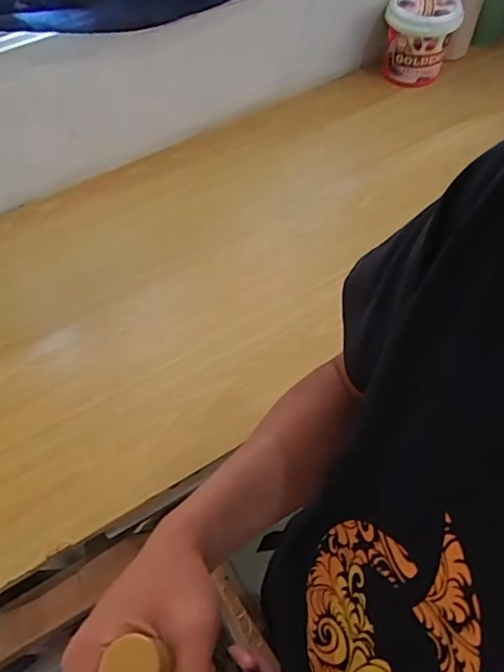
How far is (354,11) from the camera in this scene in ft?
3.124

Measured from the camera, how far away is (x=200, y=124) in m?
0.948

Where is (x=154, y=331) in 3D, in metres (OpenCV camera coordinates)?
(-0.139, -0.007, 0.769)

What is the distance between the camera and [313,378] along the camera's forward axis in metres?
0.470

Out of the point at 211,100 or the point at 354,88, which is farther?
the point at 354,88

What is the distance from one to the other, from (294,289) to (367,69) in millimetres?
558

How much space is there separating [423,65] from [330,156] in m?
0.269

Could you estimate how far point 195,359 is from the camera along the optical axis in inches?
29.05

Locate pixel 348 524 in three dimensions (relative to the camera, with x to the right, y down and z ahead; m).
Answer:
(0.070, 0.138, 0.401)

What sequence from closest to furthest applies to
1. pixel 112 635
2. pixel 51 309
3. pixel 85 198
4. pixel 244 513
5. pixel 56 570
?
pixel 112 635 < pixel 244 513 < pixel 56 570 < pixel 51 309 < pixel 85 198

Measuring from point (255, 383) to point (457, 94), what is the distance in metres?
0.704

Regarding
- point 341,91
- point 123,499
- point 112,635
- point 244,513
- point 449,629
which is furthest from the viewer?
point 341,91

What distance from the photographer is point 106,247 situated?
32.68 inches

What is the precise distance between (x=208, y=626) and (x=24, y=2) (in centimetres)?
71.7

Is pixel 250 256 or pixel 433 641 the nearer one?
pixel 433 641

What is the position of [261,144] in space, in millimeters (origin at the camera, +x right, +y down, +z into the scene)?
(16, -342, 974)

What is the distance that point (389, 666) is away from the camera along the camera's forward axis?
0.363 m

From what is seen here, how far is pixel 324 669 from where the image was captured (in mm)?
429

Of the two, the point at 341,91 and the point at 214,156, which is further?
the point at 341,91

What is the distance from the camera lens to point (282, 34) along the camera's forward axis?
878mm

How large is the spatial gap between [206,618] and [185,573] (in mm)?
32

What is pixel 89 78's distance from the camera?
77.0 cm

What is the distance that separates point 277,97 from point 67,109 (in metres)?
0.399
